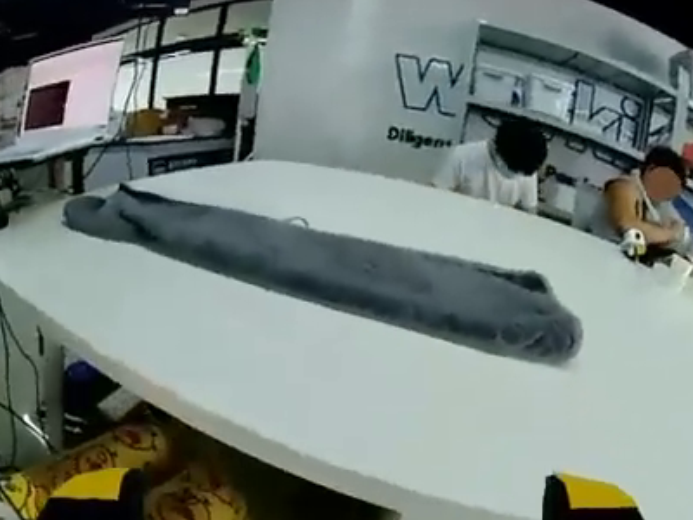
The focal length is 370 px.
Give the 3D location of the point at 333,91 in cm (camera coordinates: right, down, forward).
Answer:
(-10.5, -143.5, 285.8)

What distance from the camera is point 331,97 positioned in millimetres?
2875

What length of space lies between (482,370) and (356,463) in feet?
0.474

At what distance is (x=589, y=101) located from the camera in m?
2.287

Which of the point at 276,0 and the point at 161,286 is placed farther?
the point at 276,0

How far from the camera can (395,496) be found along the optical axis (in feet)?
0.538

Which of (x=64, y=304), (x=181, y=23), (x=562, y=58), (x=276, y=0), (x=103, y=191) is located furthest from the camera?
(x=181, y=23)

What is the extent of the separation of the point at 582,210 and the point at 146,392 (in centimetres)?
237.2

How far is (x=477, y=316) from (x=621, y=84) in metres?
3.096

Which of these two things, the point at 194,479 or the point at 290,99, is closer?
the point at 194,479

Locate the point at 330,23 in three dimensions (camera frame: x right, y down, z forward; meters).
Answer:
(-0.134, -2.076, 2.702)

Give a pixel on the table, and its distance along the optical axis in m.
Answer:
(480, 413), 0.220 m

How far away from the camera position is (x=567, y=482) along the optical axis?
0.256 ft

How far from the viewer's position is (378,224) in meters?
0.646

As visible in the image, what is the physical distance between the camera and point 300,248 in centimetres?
41.7

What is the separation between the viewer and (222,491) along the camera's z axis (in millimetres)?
405

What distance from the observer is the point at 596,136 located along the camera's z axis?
2079 mm

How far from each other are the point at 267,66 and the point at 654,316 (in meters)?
3.304
